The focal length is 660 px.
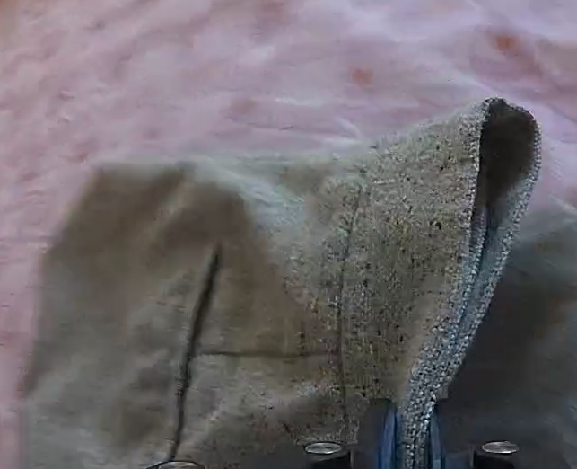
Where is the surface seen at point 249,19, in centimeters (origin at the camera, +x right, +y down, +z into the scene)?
(-3.2, -15.6, 47.0)

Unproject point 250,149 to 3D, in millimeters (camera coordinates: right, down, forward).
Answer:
(-23, -50, 393)

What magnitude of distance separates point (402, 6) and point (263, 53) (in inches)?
4.05

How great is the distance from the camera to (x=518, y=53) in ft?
1.012

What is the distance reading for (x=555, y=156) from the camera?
26.9 centimetres

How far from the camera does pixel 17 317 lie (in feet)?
1.546

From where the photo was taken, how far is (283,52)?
0.424 meters

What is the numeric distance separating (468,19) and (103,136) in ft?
0.982

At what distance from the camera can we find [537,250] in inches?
8.55

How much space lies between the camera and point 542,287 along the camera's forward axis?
0.206 m

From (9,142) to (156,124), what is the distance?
0.821 ft

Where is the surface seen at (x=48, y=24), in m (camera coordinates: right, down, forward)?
(-0.302, -0.254, 0.755)

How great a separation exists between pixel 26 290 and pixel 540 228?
386 mm

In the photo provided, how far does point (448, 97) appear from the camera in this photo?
322mm

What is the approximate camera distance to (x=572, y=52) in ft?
0.946

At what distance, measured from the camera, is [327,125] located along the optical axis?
14.34 inches
